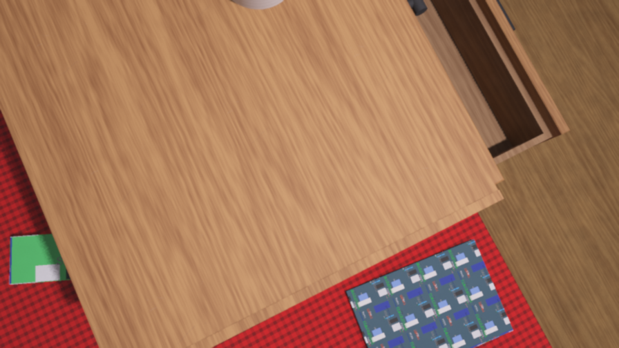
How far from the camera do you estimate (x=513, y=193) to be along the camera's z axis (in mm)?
1566

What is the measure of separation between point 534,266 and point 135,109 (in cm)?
153.2

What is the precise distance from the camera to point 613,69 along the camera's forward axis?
5.443 feet

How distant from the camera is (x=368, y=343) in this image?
79.2 centimetres

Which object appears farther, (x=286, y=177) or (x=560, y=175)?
(x=560, y=175)

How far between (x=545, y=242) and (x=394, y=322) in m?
0.98

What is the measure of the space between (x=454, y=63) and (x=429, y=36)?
53mm

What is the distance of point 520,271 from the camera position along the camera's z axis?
1.53 m

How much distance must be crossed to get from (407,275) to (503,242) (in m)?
0.86

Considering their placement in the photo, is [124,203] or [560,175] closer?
[124,203]

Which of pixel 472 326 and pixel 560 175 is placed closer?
pixel 472 326

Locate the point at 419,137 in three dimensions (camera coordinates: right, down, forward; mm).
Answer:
(72, -24, 308)

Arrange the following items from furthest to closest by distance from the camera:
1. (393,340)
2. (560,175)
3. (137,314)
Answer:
(560,175) > (393,340) > (137,314)

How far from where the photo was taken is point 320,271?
29.1cm

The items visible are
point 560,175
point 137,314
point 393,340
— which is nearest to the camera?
point 137,314

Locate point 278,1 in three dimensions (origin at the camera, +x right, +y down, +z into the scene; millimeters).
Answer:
(-21, -115, 313)

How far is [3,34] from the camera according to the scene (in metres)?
0.30

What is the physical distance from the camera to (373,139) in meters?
0.31

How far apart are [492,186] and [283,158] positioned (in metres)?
0.14

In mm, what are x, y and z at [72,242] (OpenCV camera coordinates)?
(-144, 42, 285)

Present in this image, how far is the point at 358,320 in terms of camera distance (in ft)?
2.62

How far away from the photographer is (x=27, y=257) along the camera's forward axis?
628 mm

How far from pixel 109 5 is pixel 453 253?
0.69 meters
